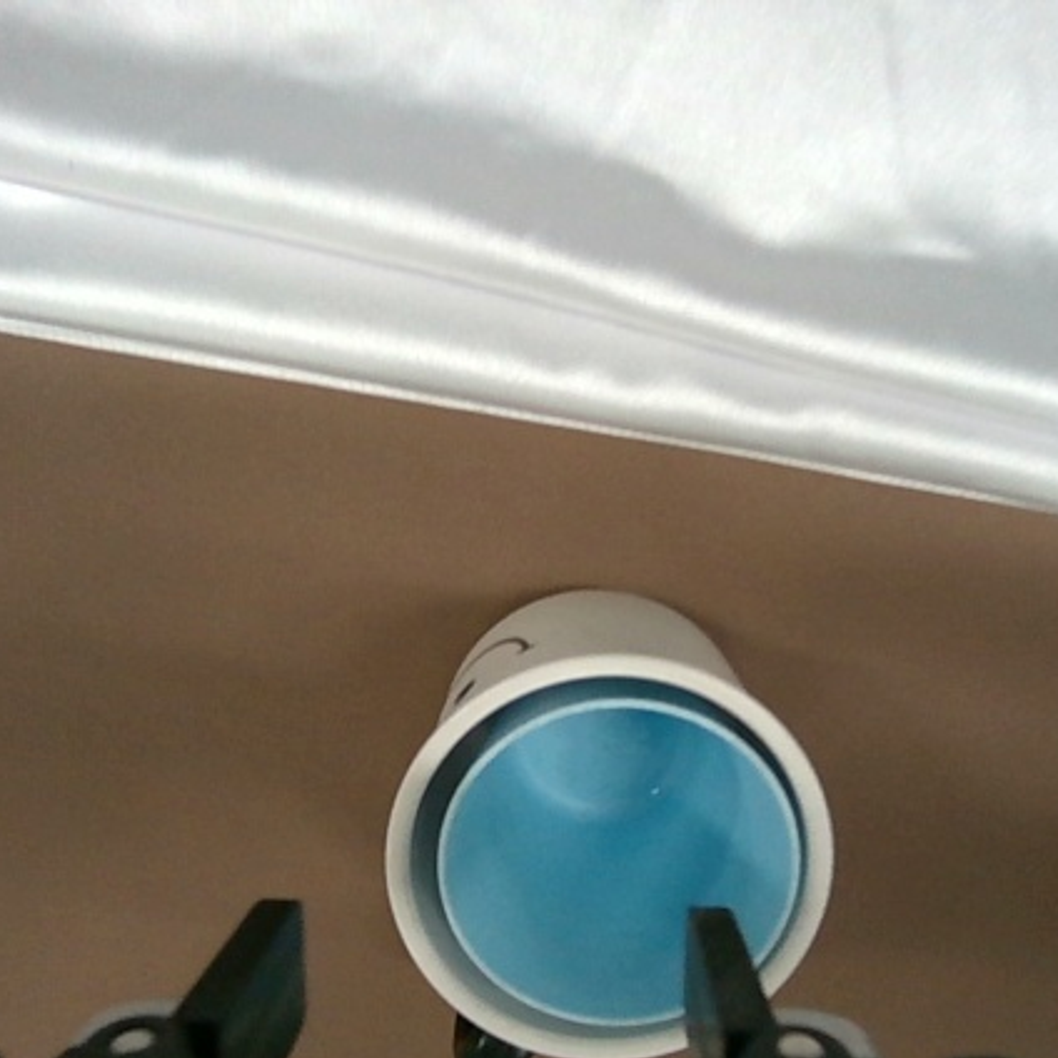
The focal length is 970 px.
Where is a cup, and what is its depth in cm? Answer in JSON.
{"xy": [600, 787], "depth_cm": 28.3}
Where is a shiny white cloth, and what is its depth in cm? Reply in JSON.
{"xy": [1004, 250], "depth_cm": 24.5}
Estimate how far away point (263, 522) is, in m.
0.27
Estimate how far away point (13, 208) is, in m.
0.24
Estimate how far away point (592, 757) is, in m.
0.28
